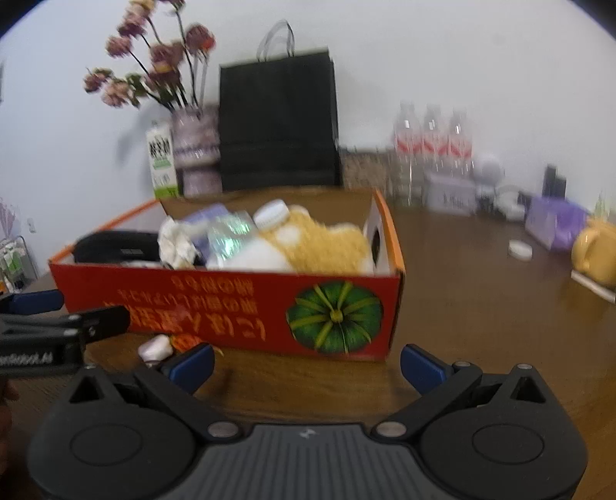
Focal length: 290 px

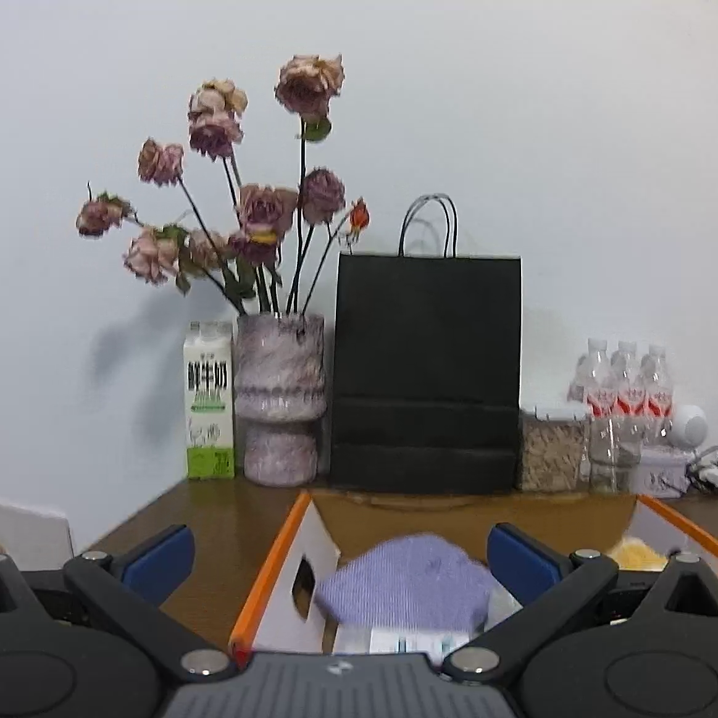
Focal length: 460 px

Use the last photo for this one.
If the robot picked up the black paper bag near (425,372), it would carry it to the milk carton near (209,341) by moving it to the left in the frame.
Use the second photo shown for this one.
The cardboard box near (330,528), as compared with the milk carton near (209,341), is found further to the right in the image.
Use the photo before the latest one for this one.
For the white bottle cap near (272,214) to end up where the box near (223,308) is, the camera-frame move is 0.028 meters to the left, 0.072 meters down and 0.043 meters back.
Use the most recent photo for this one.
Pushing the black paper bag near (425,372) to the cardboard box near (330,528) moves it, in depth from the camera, closer
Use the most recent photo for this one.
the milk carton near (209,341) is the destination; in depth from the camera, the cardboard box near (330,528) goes farther
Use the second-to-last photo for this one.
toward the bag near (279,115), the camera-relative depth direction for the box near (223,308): farther
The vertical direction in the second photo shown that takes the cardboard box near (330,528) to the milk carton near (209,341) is up.
